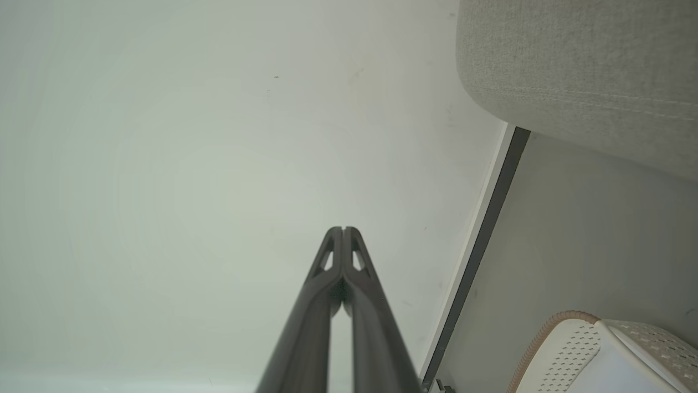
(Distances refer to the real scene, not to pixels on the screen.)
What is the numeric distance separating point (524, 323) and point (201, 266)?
2.745 feet

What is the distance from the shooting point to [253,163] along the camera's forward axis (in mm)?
628

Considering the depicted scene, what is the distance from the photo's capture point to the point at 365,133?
0.622m

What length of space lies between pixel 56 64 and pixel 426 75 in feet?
2.495

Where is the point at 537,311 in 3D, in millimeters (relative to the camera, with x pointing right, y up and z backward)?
(421, -256, -577)

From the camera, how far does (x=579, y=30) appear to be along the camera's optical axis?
0.174 m

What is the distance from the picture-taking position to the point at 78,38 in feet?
1.679

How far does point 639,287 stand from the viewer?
38.8 centimetres

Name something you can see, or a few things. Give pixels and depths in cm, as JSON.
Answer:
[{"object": "seat", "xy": [591, 64], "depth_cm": 17.2}, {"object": "basket", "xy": [569, 346], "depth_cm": 37.0}]

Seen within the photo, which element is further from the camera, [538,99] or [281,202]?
[281,202]

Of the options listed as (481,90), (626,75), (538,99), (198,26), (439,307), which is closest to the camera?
(626,75)

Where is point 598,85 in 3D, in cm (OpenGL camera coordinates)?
(16.0, 7.2, -17.3)

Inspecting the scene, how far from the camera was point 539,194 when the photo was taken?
0.609m

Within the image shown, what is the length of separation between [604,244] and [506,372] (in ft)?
1.344

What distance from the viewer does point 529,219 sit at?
63.2cm

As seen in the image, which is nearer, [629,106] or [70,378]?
[629,106]

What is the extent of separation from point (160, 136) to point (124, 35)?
0.645 feet

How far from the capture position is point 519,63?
237 millimetres
